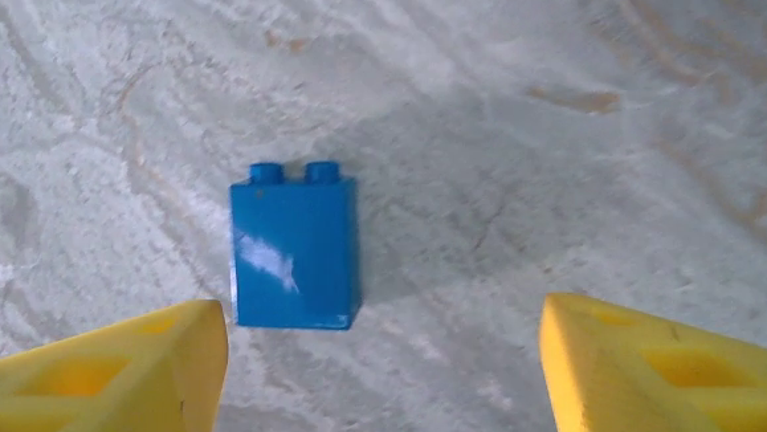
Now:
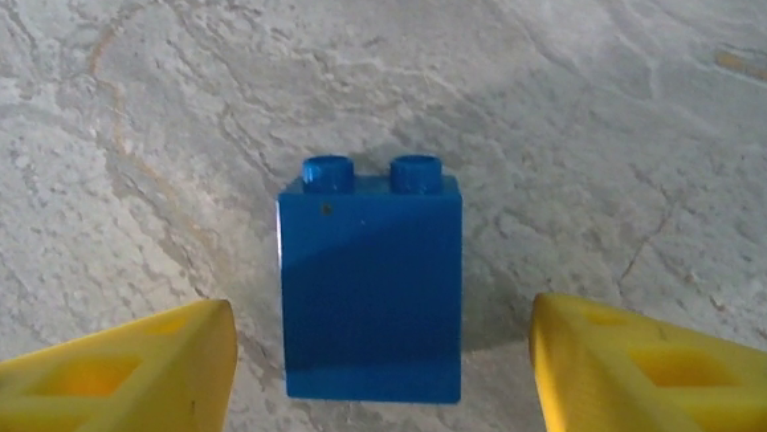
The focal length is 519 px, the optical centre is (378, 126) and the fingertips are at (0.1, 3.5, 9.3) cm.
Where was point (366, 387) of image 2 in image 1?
[289, 319]
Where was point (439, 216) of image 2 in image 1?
[331, 199]
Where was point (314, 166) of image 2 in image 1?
[256, 168]
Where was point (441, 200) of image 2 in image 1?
[332, 188]
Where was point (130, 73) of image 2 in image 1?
[144, 110]
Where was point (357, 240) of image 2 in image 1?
[280, 216]
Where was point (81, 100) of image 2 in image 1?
[112, 128]
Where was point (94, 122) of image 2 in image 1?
[120, 143]
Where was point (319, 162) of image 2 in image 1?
[259, 166]
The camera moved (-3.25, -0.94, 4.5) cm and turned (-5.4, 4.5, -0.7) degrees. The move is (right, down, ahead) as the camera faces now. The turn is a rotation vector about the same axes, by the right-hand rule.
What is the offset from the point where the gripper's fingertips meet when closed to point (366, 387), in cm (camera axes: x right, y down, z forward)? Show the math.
In image 1: (289, 319)
Lens distortion: small
With the camera's turn undone = (289, 319) rotated by (5.4, -4.5, 0.7) degrees = (248, 266)
Parallax in y = 266 - 387 = -121 px
Pixels from centre = 266 - 126 = 140 px
Depth = (focal length * move down - pixels from centre * move ahead) / parallax = (519 * (-0.94) - 140 * 4.5) / (-121) = (-487.86 - 630) / (-121) = -1117.86 / (-121) = 9.2 cm
Right of the camera = (x - centre x) * depth / focal length = (366 - 378) * 9.2 / 519 = -0.2 cm
Down from the camera = (y - centre y) * depth / focal length = (387 - 126) * 9.2 / 519 = 4.6 cm
Offset = (right, down, depth) - fingertips = (-0.2, 4.6, 9.2) - (0.1, 3.5, 9.3) = (-0.3, 1.1, -0.1) cm
Between the fingers? maybe
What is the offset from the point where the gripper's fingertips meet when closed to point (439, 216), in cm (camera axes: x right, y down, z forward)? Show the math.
In image 1: (331, 199)
Lens distortion: small
With the camera's turn undone = (331, 199) rotated by (5.4, -4.5, 0.7) degrees = (289, 149)
Parallax in x = 289 - 439 = -150 px
Pixels from centre = 289 - 378 = -89 px
Depth = (focal length * move right - pixels from centre * move ahead) / parallax = (519 * (-3.25) - (-89) * 4.5) / (-150) = (-1686.75 - (-400.5)) / (-150) = -1286.25 / (-150) = 8.6 cm
Right of the camera = (x - centre x) * depth / focal length = (439 - 378) * 8.6 / 519 = 1.0 cm
Down from the camera = (y - centre y) * depth / focal length = (216 - 126) * 8.6 / 519 = 1.5 cm
Offset = (right, down, depth) - fingertips = (1.0, 1.5, 8.6) - (0.1, 3.5, 9.3) = (0.9, -2.0, -0.7) cm
Between the fingers? no
